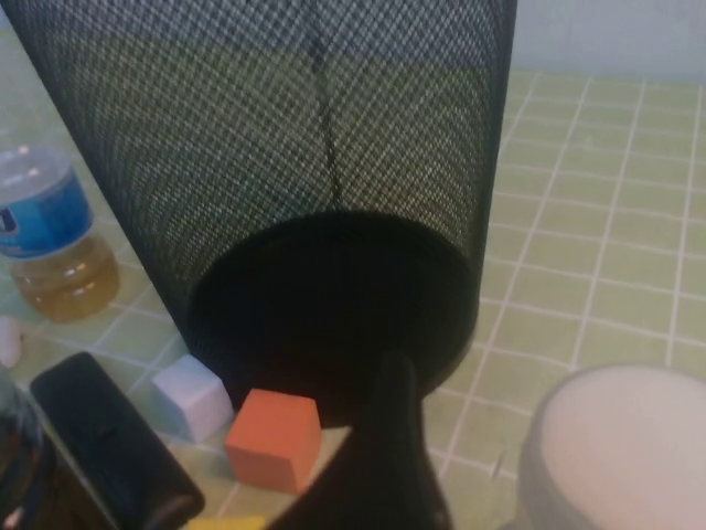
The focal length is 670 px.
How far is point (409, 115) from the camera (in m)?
0.275
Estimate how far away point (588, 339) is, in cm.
40.7
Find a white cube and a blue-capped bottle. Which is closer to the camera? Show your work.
White cube: pixel (190, 391), depth ≈ 36.2 cm
Blue-capped bottle: pixel (62, 262), depth ≈ 43.2 cm
Comparison: 36.2 < 43.2
Closer: white cube
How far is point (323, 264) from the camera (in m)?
0.328
